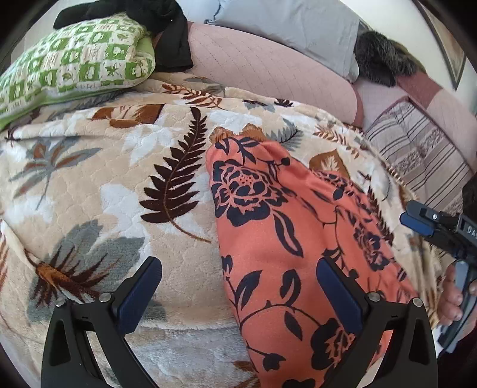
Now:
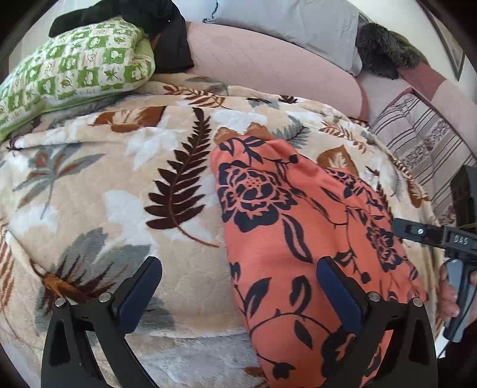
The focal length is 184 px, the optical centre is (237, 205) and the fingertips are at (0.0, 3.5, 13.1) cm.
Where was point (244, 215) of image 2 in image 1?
[237, 210]
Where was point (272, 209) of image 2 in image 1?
[264, 205]
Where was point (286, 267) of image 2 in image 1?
[278, 260]
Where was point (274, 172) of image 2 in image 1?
[266, 172]
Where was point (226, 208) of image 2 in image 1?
[219, 203]
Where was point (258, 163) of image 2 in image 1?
[251, 163]
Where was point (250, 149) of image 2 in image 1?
[245, 149]
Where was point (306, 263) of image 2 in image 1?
[297, 257]
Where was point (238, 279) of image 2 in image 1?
[229, 271]
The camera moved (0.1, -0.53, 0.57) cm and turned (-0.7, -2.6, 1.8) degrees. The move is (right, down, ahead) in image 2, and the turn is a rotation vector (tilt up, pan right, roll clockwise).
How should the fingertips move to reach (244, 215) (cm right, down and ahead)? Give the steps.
Same point in image 1: (237, 210)
Lens distortion: small
Corrected for the turn = (237, 210) rotated by (0.7, 2.6, -1.8) degrees = (245, 208)
Shift in y = 208 - 215 = -7 px, too small to triangulate
Depth ≈ 13.7 cm
Right of the camera = (x - centre x) * depth / focal length = (244 - 237) * 13.7 / 184 = 0.5 cm
Down from the camera = (y - centre y) * depth / focal length = (215 - 205) * 13.7 / 184 = 0.7 cm
Offset = (right, down, depth) - fingertips = (0.5, 0.7, 13.7) - (0.0, 3.5, 13.1) = (0.5, -2.8, 0.6) cm
Between the fingers? no
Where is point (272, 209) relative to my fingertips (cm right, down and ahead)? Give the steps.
Same point in image 1: (264, 205)
Lens distortion: small
Corrected for the turn = (264, 205) rotated by (0.7, 2.6, -1.8) degrees = (273, 202)
Shift in y = 202 - 209 = -7 px, too small to triangulate
Depth ≈ 13.4 cm
Right of the camera = (x - centre x) * depth / focal length = (272 - 237) * 13.4 / 184 = 2.5 cm
Down from the camera = (y - centre y) * depth / focal length = (209 - 205) * 13.4 / 184 = 0.3 cm
Offset = (right, down, depth) - fingertips = (2.5, 0.3, 13.4) - (0.0, 3.5, 13.1) = (2.5, -3.2, 0.3) cm
Between the fingers? no
